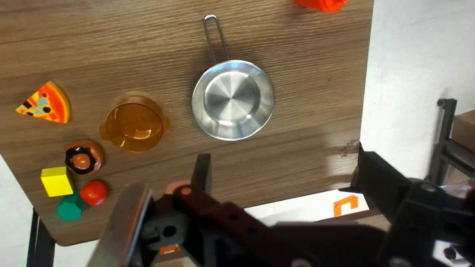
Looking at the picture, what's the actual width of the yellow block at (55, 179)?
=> About 4.3 centimetres
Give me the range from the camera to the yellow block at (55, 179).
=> About 44.9 centimetres
